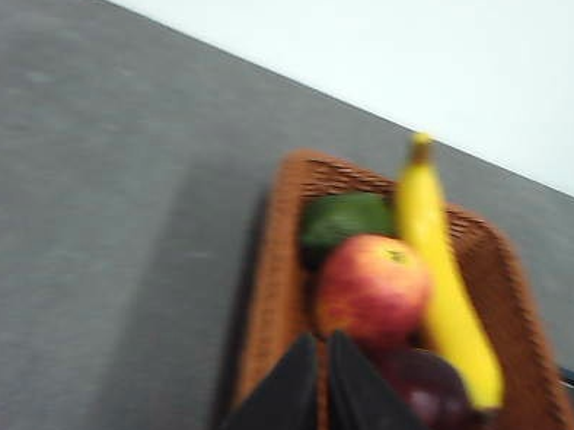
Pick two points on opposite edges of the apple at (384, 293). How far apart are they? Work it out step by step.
Real size ≈ 6.6 cm
Edge pixels: (318, 277), (425, 304)
Size in the image = √((425 − 318)² + (304 − 277)²) = 110 px
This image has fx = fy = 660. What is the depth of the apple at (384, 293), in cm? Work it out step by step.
Distance = focal length × real size ÷ size in the image = 660 × 6.6 ÷ 110 = 39.6 cm
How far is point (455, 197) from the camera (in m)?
0.70
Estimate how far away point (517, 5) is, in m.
0.71
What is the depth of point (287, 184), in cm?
44.6
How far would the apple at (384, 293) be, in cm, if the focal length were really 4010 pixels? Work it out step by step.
Distance = focal length × real size ÷ size in the image = 4010 × 6.6 ÷ 110 = 240.6 cm
